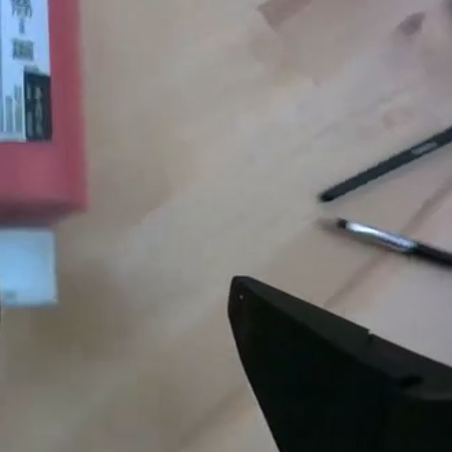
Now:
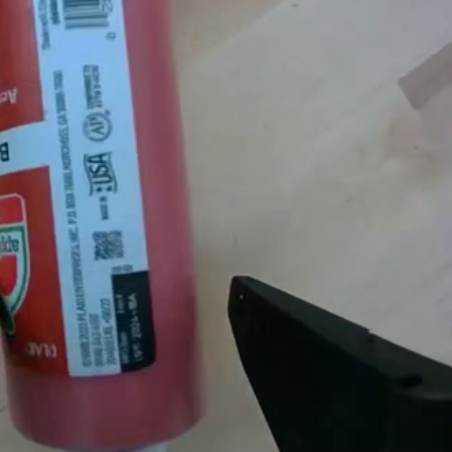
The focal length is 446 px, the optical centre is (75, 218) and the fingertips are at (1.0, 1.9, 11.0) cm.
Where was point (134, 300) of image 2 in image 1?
[39, 91]
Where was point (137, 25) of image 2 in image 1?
out of view
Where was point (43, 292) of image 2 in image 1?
out of view
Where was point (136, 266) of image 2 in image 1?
[42, 68]
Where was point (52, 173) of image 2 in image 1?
out of view
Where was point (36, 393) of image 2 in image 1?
out of view
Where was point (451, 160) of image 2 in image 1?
[304, 66]
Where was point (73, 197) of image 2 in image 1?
out of view
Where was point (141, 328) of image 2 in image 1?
[43, 112]
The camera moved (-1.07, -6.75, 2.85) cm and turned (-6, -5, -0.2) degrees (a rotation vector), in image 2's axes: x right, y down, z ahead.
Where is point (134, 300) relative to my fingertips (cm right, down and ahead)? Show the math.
Same point in image 1: (39, 91)
Lens distortion: small
Without the rotation = (39, 91) rotated by (6, 5, 0.2) degrees = (78, 39)
Shift in y = 39 − 300 = -261 px
Pixels from centre = 39 − 218 = -179 px
Depth = (focal length × move down − pixels from centre × move ahead) ÷ shift = (446 × (-6.75) − (-179) × 2.85) ÷ (-261) = (-3010.5 − (-510.15)) ÷ (-261) = -2500.35 ÷ (-261) = 9.6 cm
Right of the camera = (x − centre x) × depth ÷ focal length = (134 − 75) × 9.6 ÷ 446 = 1.3 cm
Down from the camera = (y − centre y) × depth ÷ focal length = (300 − 218) × 9.6 ÷ 446 = 1.8 cm
From the fingertips = (right, down, depth) − fingertips = (1.3, 1.8, 9.6) − (1.0, 1.9, 11.0) = (0.3, -0.1, -1.4) cm
Would closing now pinch that exact spot? yes
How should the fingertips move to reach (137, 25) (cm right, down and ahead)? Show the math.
Same point in image 1: out of view, so can't triangulate
Estimated depth ≈ 9.5 cm
Right of the camera = (x − centre x) × depth ÷ focal length = (137 − 75) × 9.5 ÷ 446 = 1.3 cm
Down from the camera = (y − centre y) × depth ÷ focal length = (25 − 218) × 9.5 ÷ 446 = -4.1 cm
From the fingertips = (right, down, depth) − fingertips = (1.3, -4.1, 9.5) − (1.0, 1.9, 11.0) = (0.3, -6.0, -1.5) cm
Would closing now pinch that exact spot? no
